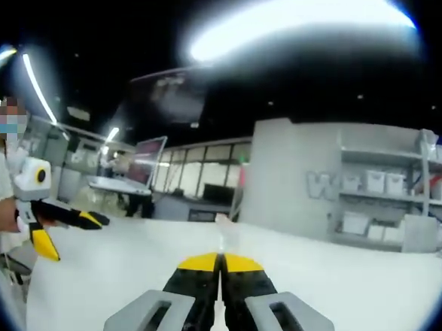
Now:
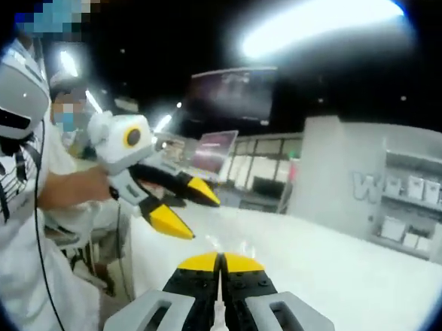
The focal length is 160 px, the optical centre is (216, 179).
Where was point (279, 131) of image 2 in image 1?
[229, 136]
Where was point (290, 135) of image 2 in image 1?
[239, 140]
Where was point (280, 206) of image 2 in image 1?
[232, 212]
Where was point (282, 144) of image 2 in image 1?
[232, 148]
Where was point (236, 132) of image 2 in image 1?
[165, 137]
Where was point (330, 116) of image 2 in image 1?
[281, 118]
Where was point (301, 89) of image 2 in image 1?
[251, 93]
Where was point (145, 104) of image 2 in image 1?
[97, 113]
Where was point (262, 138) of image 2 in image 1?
[212, 143]
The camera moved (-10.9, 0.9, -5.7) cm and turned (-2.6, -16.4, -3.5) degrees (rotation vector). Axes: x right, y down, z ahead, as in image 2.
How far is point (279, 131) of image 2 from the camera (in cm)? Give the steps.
Same point in image 1: (229, 136)
Lens distortion: too large to triangulate
Depth by eye ≈ 400.6 cm
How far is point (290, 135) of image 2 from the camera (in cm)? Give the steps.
Same point in image 1: (239, 140)
Lens distortion: too large to triangulate
Depth by eye ≈ 375.1 cm
